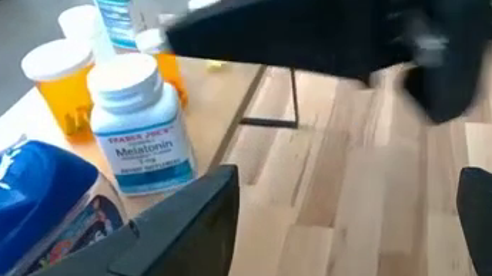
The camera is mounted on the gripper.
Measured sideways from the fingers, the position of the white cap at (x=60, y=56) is 18.7 cm to the left.
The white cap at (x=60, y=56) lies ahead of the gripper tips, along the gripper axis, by 21.4 cm.
